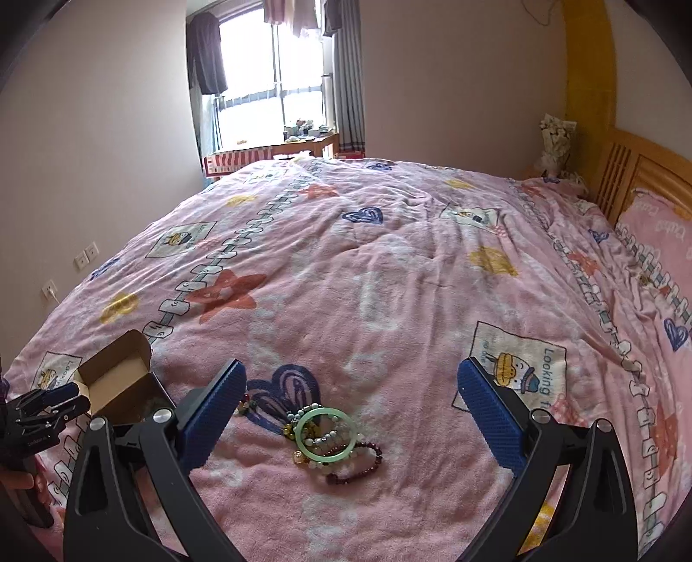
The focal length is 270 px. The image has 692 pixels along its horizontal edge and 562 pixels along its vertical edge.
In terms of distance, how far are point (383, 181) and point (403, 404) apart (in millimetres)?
877

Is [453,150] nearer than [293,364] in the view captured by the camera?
No

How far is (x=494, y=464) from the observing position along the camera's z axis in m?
0.228

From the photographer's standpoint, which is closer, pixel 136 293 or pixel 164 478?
pixel 164 478

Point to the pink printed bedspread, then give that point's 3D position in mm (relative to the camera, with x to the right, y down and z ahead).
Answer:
(389,268), at (82, -33, 535)

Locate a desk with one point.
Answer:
(302, 145)

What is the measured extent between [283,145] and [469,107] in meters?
1.408

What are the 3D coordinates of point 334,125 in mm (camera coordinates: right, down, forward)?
(-127, -1502, 2177)

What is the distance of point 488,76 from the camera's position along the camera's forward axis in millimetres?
1163

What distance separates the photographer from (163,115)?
1264mm

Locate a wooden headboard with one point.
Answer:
(639, 173)

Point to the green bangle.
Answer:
(326,435)

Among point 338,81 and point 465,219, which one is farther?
point 338,81

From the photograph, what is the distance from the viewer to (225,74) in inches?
69.87

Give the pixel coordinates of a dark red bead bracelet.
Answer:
(358, 469)

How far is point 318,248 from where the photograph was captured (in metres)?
0.610

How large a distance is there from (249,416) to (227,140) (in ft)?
10.308

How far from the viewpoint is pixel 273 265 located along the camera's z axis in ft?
1.830

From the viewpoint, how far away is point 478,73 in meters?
1.177

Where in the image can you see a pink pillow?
[657, 234]

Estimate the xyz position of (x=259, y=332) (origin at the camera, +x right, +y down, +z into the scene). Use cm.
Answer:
(-14.4, 7.6, 40.9)

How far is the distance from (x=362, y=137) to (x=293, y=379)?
7.695ft

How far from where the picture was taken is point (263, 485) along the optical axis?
23.3cm
